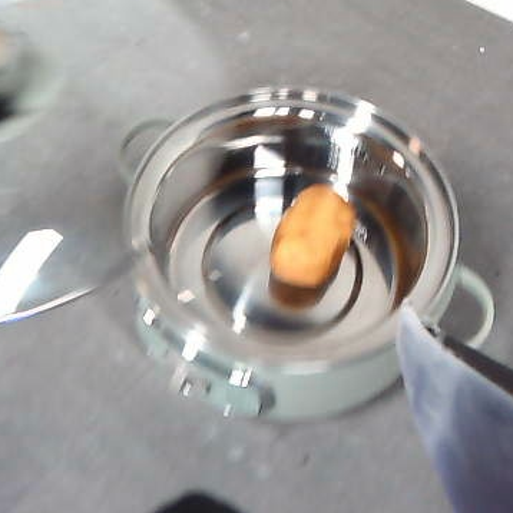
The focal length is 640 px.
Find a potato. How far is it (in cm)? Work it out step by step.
Pixel: (310, 238)
Opposite edges: (290, 286), (333, 191)
Size in pixels = √((333 − 290)² + (286 − 191)²) = 104 px
Physical size ≈ 8.3 cm
Depth = focal length × physical size / size in pixels = 640 × 8.3 / 104 = 51.1 cm
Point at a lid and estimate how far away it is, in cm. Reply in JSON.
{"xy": [50, 136], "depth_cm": 69.6}
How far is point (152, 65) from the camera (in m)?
0.740
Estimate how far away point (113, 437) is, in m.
0.526
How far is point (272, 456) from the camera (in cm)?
50.9
